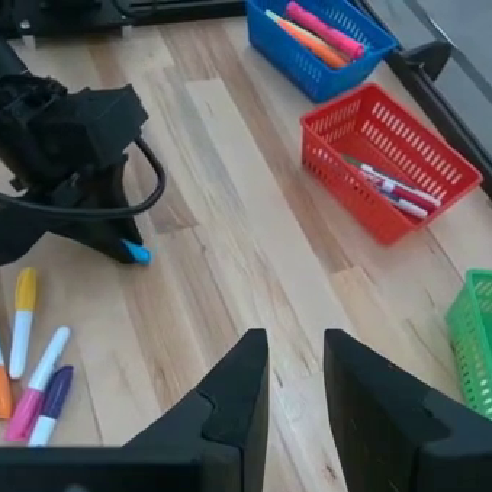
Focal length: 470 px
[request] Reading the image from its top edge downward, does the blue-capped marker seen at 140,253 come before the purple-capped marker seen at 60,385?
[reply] yes
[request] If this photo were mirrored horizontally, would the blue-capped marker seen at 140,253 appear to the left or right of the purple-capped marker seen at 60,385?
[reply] left
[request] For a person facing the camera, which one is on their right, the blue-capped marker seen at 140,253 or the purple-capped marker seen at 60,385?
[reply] the purple-capped marker
